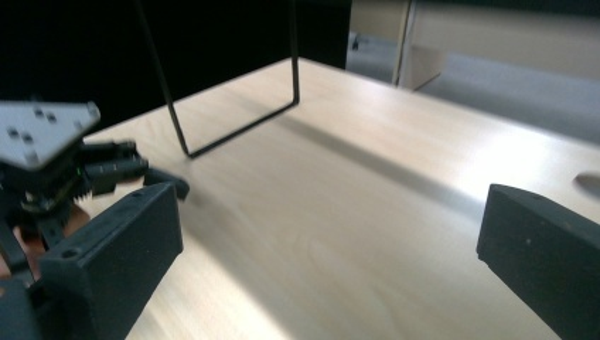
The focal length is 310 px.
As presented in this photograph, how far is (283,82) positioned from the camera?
1.566 feet

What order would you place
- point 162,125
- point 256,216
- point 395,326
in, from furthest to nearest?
point 162,125 → point 256,216 → point 395,326

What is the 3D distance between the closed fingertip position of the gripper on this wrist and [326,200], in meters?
0.167

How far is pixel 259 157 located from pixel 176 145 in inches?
4.14

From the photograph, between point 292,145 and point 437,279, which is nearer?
point 437,279

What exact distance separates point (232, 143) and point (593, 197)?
0.350m

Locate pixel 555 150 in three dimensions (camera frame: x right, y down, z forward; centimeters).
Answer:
(26.7, -2.1, 31.6)

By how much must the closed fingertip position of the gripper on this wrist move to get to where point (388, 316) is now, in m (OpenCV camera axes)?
(0.049, 0.086, 0.086)

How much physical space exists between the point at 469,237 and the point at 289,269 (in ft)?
0.471

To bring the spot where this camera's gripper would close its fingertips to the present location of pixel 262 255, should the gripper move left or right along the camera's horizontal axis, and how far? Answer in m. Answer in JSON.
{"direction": "left", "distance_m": 0.037}

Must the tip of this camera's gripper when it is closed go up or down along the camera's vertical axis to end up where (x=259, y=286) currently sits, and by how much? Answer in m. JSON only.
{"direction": "down", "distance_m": 0.074}

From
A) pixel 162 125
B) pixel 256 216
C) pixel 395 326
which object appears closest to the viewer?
pixel 395 326

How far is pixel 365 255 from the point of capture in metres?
0.232

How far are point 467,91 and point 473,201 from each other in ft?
6.059

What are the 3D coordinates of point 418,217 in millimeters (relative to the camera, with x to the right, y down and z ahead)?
(101, 39, 258)

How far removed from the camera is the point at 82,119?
0.676 feet

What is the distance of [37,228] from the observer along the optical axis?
203mm

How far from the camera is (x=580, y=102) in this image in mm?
1651

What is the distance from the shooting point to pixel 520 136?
1.107ft

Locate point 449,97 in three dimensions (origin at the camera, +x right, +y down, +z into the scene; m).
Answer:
(0.878, -0.431, 1.782)

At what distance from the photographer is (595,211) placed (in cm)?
25.5

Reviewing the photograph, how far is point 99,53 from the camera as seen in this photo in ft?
2.244

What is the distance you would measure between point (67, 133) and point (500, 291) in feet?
0.998

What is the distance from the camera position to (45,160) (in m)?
0.181

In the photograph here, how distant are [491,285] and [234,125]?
0.311m

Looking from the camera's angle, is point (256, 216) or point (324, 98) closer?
point (256, 216)

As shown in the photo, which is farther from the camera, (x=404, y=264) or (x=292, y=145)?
(x=292, y=145)
